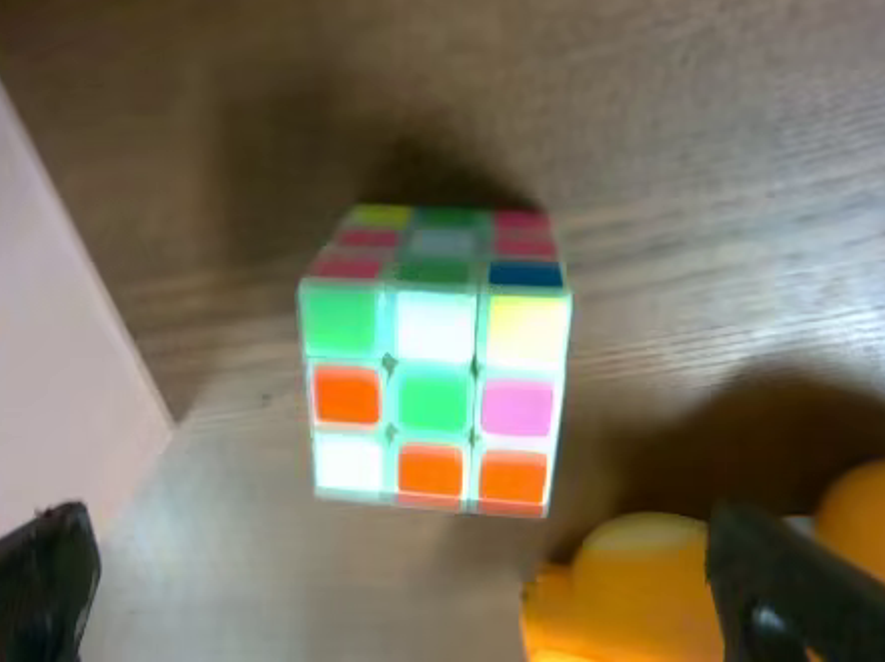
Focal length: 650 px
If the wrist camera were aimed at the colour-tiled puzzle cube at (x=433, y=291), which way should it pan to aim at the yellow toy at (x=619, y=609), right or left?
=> Right.
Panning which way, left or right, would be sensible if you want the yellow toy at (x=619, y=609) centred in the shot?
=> Right.
